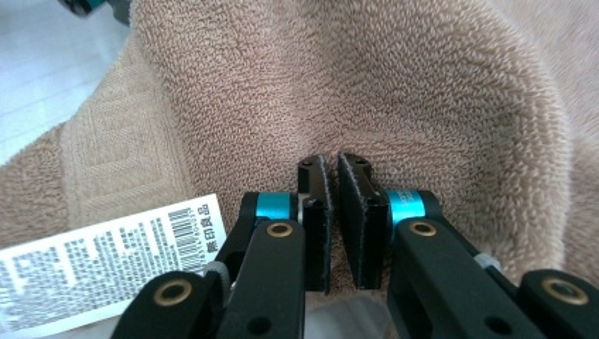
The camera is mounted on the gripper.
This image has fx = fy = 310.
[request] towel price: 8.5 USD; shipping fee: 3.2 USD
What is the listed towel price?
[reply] The towel price is 8.5 USD.
[request] From where this photo was taken, how far away is point 65,147? In millimeters, please. Digits only.
[reply] 145
[request] What's the spatial distance between point 557,30 and the label at 105,271? In millimeters, please. Digits only.
[reply] 273
[request] Range to the label at 105,271? In millimeters, please. Digits only.
[reply] 127
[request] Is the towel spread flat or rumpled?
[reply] The towel is rumpled.
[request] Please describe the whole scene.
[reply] A fluffy tan towel with soft folds fills most of the view, with a pale surface visible at the upper left. Two black gripper fingers with blue bands reach in from the bottom. A white label with small print and a barcode lies at the lower left.
[request] Work out how far point 216,144 is from the camera's viewpoint. In millimeters, please. Digits only.
[reply] 125
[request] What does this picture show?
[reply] A black robotic gripper is held over a tan towel that has a white printed label beside it.
